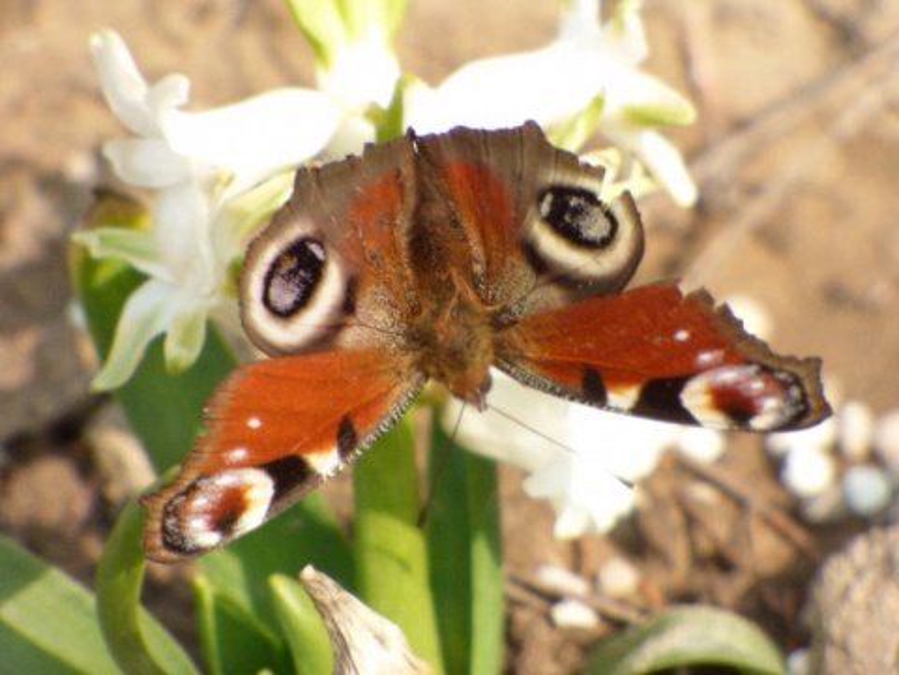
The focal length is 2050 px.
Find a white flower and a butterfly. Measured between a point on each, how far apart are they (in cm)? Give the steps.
White flower: at (191, 195), depth ≈ 17.3 cm
Butterfly: at (452, 319), depth ≈ 16.9 cm
Offset across the image ≈ 2.4 cm
Depth offset = 17.3 - 16.9 = 0.4 cm
Total distance = sqrt(offset across the image^2 + depth offset^2) = sqrt(2.4^2 + 0.4^2) = 2.4 cm
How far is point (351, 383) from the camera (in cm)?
16.3
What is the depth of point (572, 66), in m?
0.186
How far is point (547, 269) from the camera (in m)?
0.169
